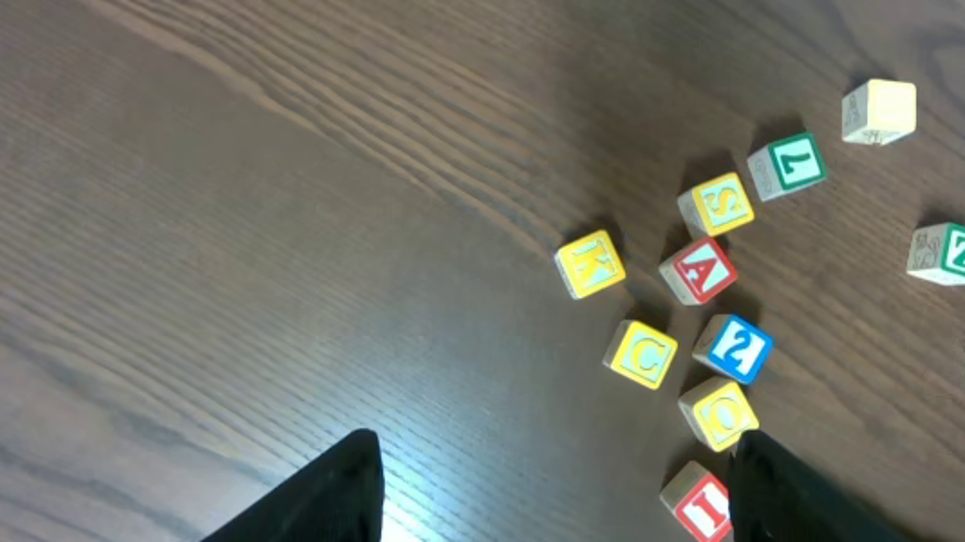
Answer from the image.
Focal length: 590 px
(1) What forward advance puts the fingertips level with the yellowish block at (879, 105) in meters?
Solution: 0.286
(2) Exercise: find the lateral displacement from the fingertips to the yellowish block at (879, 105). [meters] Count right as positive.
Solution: 0.198
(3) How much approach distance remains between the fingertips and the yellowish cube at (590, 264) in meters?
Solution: 0.223
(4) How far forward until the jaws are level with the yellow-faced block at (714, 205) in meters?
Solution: 0.246
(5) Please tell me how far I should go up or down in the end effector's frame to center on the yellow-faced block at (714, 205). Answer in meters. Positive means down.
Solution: 0.049
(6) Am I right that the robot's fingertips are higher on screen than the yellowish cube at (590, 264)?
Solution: no
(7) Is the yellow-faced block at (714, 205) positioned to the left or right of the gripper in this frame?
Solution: right
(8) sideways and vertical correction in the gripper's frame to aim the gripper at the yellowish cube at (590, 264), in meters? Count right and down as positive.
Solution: [0.022, 0.076]
